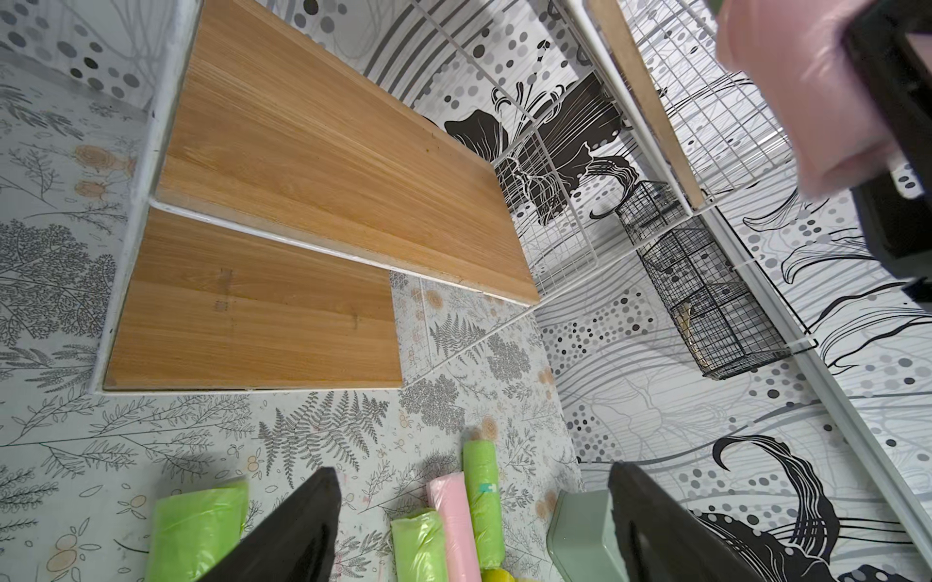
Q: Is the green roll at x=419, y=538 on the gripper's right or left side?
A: Left, no doubt.
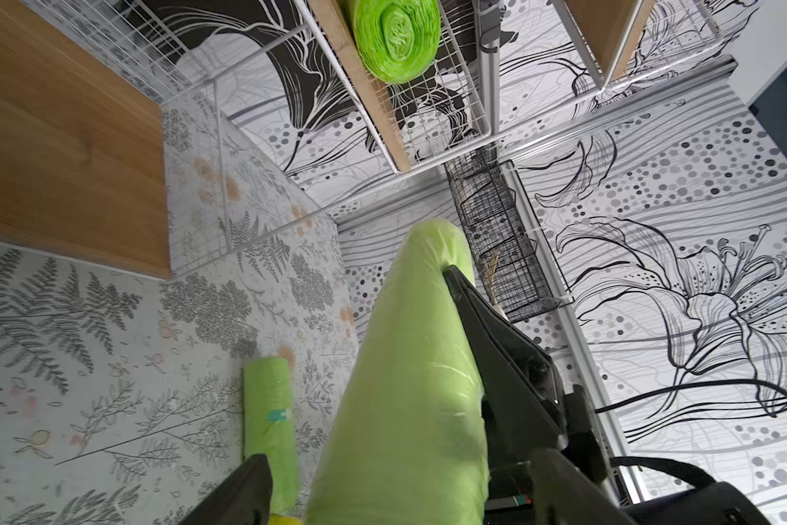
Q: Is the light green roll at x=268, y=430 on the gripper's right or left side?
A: Left, no doubt.
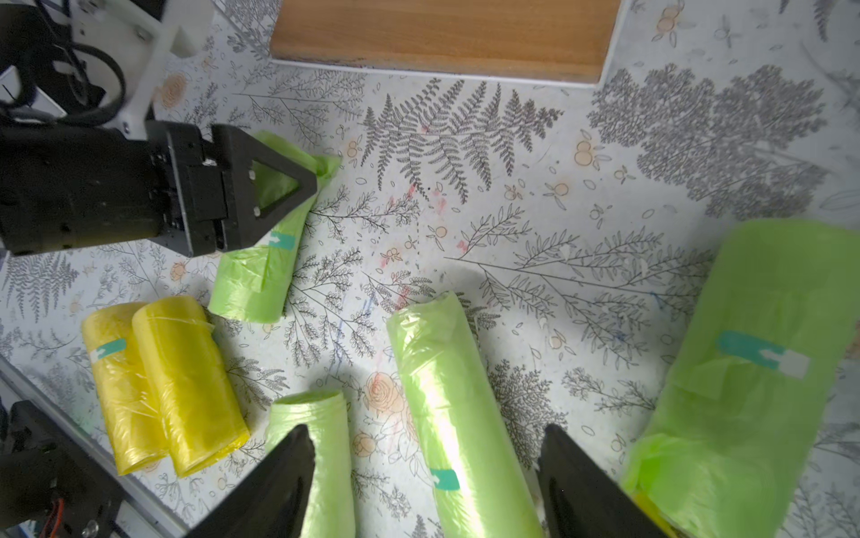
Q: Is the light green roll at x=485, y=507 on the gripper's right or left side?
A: Right, no doubt.
